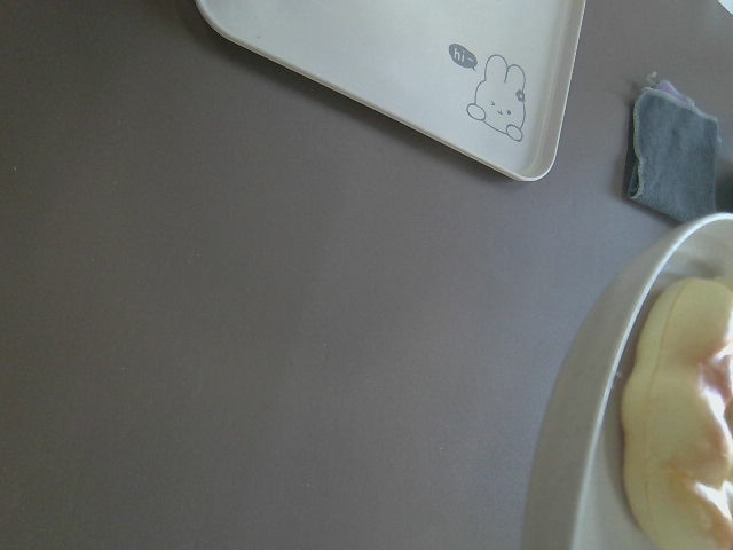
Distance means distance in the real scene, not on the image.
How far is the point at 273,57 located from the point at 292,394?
218 mm

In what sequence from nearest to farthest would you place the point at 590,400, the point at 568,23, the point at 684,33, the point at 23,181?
1. the point at 590,400
2. the point at 23,181
3. the point at 568,23
4. the point at 684,33

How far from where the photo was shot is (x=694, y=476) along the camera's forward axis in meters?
0.184

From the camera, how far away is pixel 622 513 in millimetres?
200

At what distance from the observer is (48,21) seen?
0.962 ft

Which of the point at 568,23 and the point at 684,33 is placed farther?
the point at 684,33

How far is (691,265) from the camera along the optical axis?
0.221m

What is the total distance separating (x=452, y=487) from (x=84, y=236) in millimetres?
308

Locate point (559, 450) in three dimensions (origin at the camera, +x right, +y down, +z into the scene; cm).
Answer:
(5.8, 5.2, 16.0)

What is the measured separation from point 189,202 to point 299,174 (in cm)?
7.5

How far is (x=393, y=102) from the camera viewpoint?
391 millimetres

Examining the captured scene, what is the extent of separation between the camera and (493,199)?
0.433 metres

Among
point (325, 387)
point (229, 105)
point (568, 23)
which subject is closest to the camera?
point (229, 105)

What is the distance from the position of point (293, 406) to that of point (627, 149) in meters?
0.397

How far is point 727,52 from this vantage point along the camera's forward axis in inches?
23.54

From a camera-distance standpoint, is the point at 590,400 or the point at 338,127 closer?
the point at 590,400

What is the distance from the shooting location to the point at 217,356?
0.328 metres

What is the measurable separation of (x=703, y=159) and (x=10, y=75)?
606 millimetres

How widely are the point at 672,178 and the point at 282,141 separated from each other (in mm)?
400

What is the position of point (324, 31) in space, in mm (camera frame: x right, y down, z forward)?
(-29, -170, 368)

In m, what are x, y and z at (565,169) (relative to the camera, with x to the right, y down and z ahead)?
(0.175, -0.097, 0.472)

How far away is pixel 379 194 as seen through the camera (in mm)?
385
